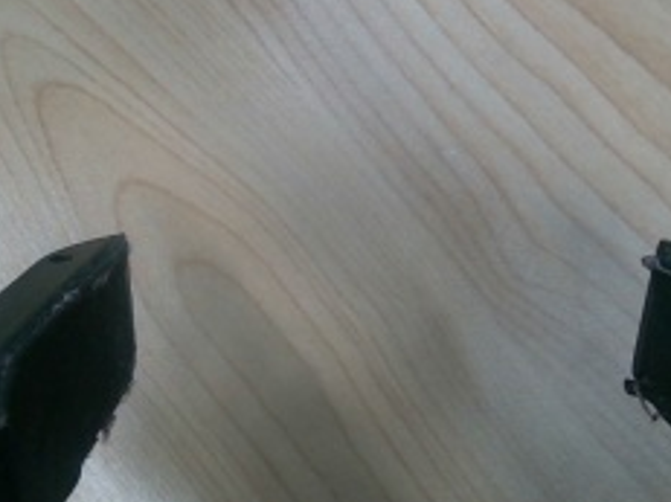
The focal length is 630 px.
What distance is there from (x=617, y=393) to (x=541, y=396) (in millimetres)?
17

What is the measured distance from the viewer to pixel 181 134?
140mm

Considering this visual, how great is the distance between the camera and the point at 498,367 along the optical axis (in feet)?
0.447

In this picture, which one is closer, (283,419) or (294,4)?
(283,419)

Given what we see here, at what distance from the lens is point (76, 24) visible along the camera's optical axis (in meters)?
0.142

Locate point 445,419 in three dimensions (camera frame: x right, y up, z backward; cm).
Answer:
(2.3, -3.5, -13.3)

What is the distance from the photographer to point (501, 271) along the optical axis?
0.462 feet

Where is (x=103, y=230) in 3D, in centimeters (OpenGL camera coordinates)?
(-4.9, 0.4, -13.3)

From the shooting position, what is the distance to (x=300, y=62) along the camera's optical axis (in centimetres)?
14.6

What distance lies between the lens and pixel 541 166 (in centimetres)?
14.7

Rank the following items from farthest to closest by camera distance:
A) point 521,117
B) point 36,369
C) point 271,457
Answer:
point 521,117, point 271,457, point 36,369

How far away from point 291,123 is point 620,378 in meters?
0.092

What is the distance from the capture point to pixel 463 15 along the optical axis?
15.3cm

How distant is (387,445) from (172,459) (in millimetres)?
43

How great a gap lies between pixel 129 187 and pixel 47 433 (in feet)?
0.244

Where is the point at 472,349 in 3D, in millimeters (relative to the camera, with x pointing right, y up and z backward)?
(29, -21, -136)

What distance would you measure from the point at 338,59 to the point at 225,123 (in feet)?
0.101

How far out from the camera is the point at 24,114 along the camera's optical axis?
0.449 feet

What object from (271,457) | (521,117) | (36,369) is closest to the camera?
(36,369)

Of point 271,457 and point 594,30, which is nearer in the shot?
point 271,457

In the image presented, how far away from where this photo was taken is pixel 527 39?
15.4 centimetres

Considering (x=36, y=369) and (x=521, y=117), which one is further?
(x=521, y=117)

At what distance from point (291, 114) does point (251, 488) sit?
81 millimetres
